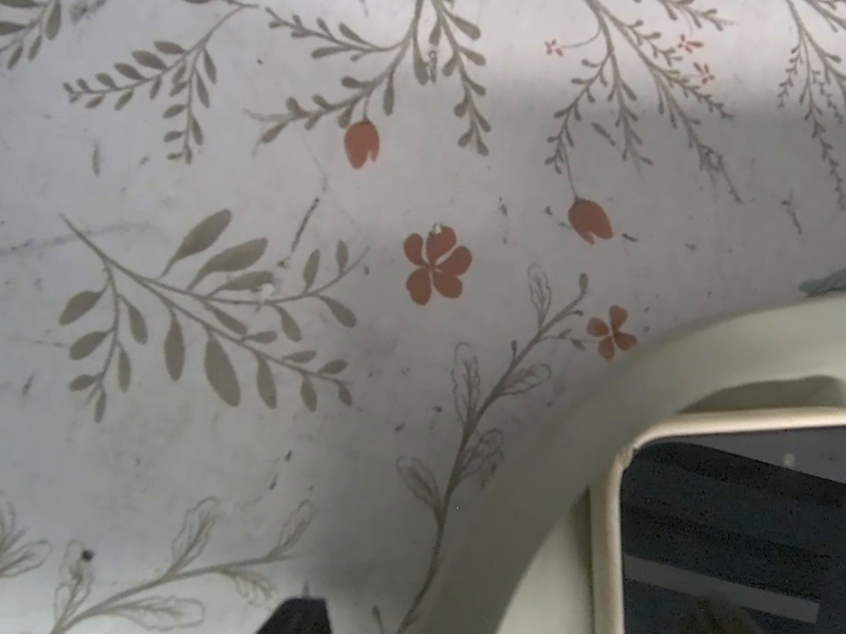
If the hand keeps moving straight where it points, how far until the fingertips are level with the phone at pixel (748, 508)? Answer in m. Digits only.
0.033

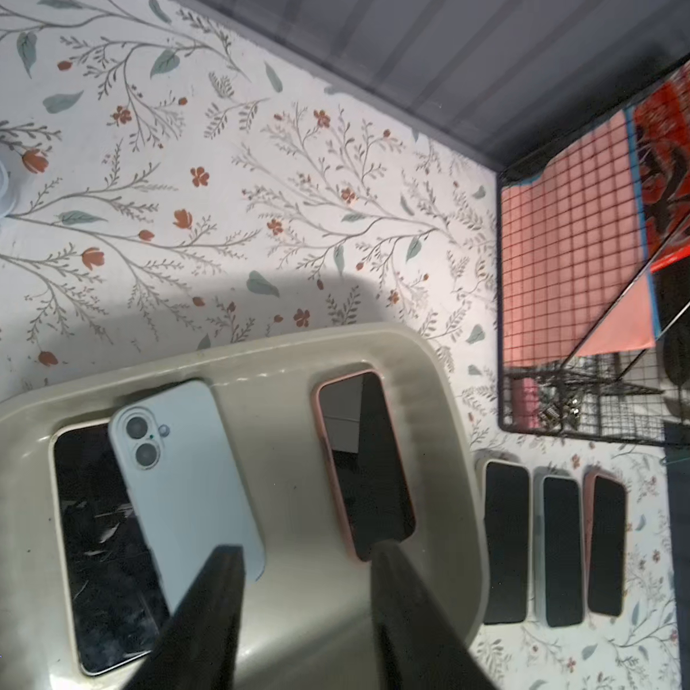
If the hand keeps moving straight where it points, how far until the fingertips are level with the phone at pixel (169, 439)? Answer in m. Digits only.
0.152

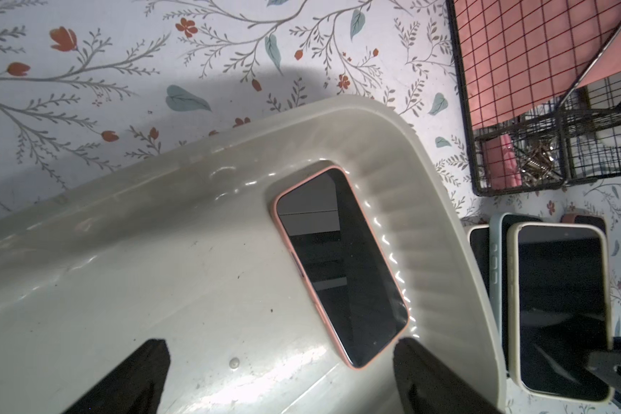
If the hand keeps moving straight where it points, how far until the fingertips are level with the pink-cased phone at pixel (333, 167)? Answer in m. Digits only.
0.135

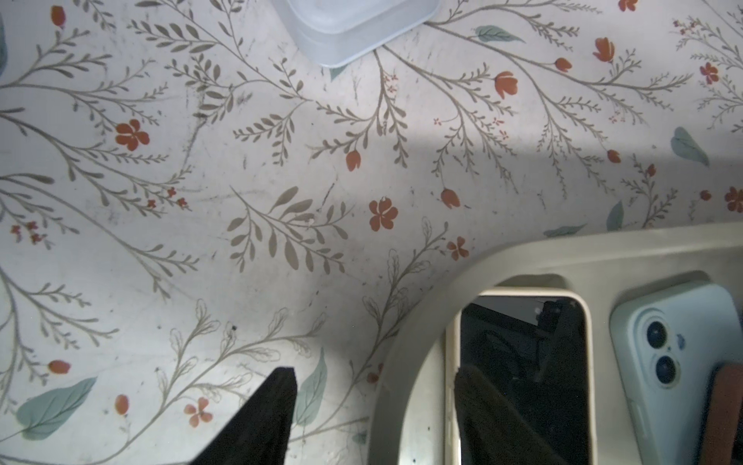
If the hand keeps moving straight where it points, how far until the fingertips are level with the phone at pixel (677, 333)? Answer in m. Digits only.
0.043

